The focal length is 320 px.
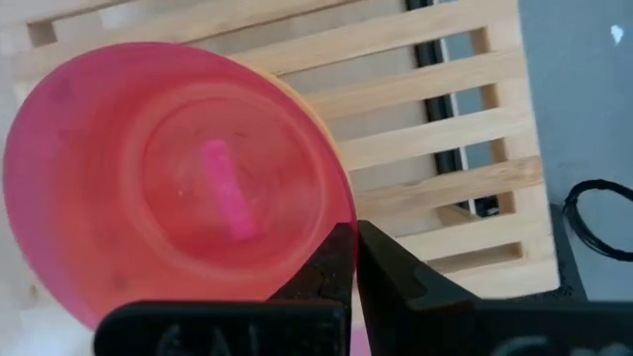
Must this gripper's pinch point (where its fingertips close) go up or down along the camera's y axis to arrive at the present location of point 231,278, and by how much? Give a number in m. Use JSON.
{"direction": "down", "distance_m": 0.024}

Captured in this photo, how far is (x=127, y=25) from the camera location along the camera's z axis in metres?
0.155

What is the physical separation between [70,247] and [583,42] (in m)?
1.505

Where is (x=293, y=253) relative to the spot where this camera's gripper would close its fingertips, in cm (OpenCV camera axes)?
(-2.1, 1.3, 2.4)

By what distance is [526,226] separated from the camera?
160 millimetres

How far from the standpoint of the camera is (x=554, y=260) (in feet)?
0.532

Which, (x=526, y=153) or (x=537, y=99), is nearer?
(x=526, y=153)

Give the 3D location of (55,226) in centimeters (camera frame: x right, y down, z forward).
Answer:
(-9.5, 1.7, 11.5)

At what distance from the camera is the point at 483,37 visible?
0.152 m

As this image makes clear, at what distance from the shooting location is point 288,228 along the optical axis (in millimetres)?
134

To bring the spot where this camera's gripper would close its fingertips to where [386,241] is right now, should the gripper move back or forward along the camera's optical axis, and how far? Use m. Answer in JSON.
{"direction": "back", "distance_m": 0.022}

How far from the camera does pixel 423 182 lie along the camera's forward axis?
15.9 centimetres

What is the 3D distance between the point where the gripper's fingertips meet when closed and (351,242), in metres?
0.023

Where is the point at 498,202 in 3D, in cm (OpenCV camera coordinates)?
(9.1, 1.2, 16.0)

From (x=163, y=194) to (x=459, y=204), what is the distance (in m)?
0.140

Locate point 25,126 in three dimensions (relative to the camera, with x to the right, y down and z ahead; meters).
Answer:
(-0.093, -0.017, 0.101)

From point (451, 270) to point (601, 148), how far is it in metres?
1.376

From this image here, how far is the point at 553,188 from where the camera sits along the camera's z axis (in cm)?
115.0

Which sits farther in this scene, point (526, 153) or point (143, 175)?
point (526, 153)

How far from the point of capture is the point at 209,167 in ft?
0.438

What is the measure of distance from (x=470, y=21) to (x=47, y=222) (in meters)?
0.195

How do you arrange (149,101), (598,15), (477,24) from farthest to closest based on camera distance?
(598,15) > (477,24) > (149,101)

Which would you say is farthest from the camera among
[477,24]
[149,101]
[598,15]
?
[598,15]

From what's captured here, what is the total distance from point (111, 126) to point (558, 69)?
1405mm

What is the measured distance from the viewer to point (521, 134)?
0.155 meters

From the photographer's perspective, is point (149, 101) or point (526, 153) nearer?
point (149, 101)
